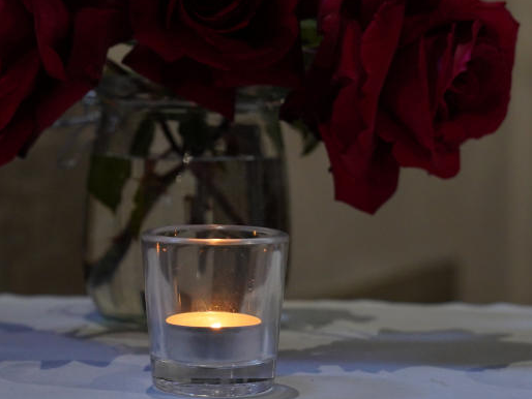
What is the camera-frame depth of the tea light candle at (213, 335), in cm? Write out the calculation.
Edges: (163, 338), (264, 338)
True size parallel to the image plane ~ 5.5 cm
Size in the image = 264 - 163 = 101 px
Focal length ~ 1150 px
Depth = focal length * true size / size in the image = 1150 * 5.5 / 101 = 62.6 cm
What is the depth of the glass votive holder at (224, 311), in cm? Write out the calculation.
Edges: (215, 225), (215, 398)
True size parallel to the image plane ~ 9.5 cm
Size in the image = 398 - 225 = 173 px
Depth = focal length * true size / size in the image = 1150 * 9.5 / 173 = 63.2 cm
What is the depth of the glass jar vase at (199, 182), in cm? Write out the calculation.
Edges: (134, 74), (134, 326)
True size parallel to the image plane ~ 18.4 cm
Size in the image = 326 - 74 = 252 px
Depth = focal length * true size / size in the image = 1150 * 18.4 / 252 = 84.0 cm
